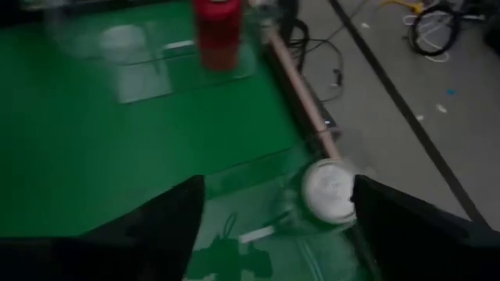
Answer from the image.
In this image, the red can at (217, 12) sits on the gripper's left.
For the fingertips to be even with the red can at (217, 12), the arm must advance 22.7cm.
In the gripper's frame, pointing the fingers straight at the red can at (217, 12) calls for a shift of 5.1cm left and 9.3cm up.
